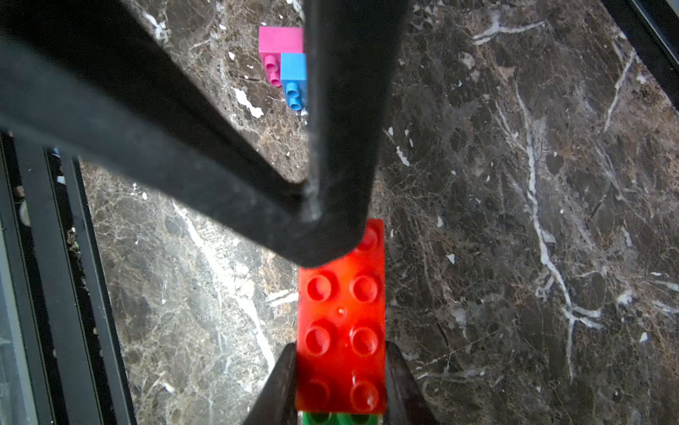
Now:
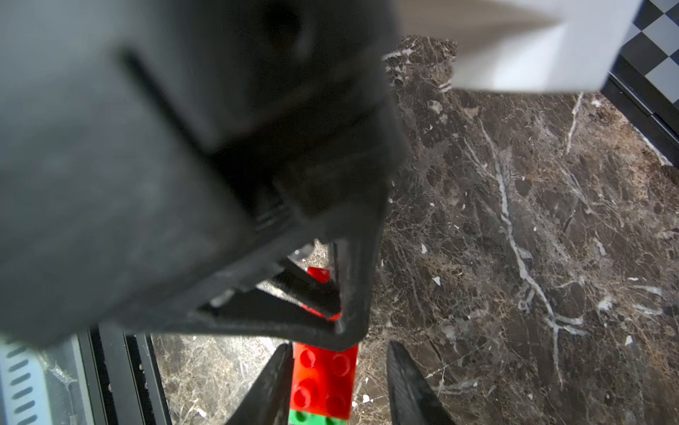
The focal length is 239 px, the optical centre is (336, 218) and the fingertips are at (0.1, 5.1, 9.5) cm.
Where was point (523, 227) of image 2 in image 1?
[550, 208]
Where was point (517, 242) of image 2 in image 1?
[541, 223]
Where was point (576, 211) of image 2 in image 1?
[606, 197]
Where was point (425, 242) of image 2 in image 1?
[442, 215]
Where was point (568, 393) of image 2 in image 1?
[577, 388]
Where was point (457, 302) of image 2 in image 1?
[471, 284]
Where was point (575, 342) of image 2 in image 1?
[590, 335]
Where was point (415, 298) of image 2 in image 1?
[425, 275]
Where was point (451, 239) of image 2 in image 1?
[471, 214]
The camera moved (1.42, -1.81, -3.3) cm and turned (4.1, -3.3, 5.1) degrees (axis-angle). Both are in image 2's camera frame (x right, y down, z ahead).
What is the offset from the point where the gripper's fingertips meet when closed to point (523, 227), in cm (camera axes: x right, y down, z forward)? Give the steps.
Match in image 1: (550, 208)
Lens distortion: small
With the camera's turn undone = (550, 208) rotated by (-4.1, 3.3, -5.1) degrees = (574, 204)
Shift in x = 574 - 523 = 51 px
Pixels from centre = 574 - 336 = 238 px
Depth = (focal length * move right - pixels from centre * move ahead) / shift = (239 * 1.42 - 238 * (-3.3)) / 51 = (339.38 - (-785.4)) / 51 = 1124.78 / 51 = 22.1 cm
Right of the camera = (x - centre x) * depth / focal length = (523 - 336) * 22.1 / 239 = 17.3 cm
Down from the camera = (y - centre y) * depth / focal length = (227 - 218) * 22.1 / 239 = 0.8 cm
From the fingertips = (right, down, depth) - fingertips = (17.3, 0.8, 22.1) - (0.1, 5.1, 9.5) = (17.2, -4.3, 12.6) cm
Between the fingers? no
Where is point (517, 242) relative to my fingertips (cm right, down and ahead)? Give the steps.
Match in image 1: (541, 223)
Lens distortion: small
With the camera's turn undone = (541, 223) rotated by (-4.1, 3.3, -5.1) degrees = (567, 221)
Shift in x = 567 - 517 = 50 px
Pixels from centre = 567 - 336 = 231 px
Depth = (focal length * move right - pixels from centre * move ahead) / shift = (239 * 1.42 - 231 * (-3.3)) / 50 = (339.38 - (-762.3)) / 50 = 1101.68 / 50 = 22.0 cm
Right of the camera ~ 16.7 cm
Down from the camera ~ 2.0 cm
From the fingertips = (right, down, depth) - fingertips = (16.7, 2.0, 22.0) - (0.1, 5.1, 9.5) = (16.6, -3.1, 12.5) cm
Between the fingers? no
